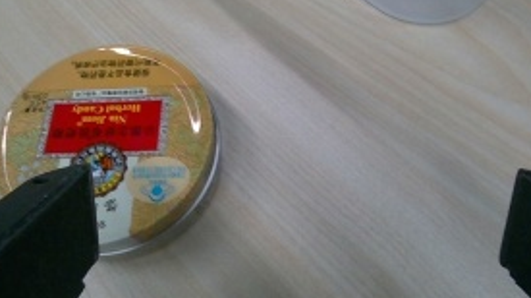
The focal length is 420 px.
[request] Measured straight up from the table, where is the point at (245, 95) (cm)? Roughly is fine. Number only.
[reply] 0
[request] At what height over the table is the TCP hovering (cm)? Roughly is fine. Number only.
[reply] 3
